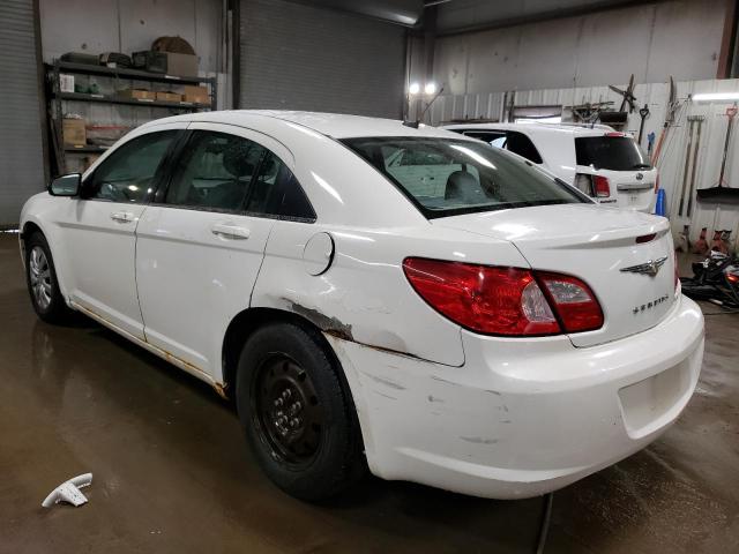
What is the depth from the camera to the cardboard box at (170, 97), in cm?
900.8
